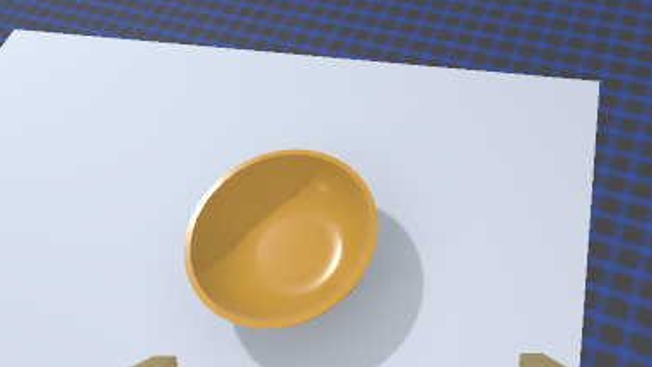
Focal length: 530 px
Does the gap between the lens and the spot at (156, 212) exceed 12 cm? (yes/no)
yes

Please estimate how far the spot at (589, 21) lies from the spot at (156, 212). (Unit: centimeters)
~27.1 cm

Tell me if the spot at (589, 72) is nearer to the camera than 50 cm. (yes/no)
yes

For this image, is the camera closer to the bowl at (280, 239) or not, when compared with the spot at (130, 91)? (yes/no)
yes

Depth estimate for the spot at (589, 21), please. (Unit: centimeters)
Somewhere near 30.4 cm.

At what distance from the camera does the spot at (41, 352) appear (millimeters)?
Maybe 267 mm.

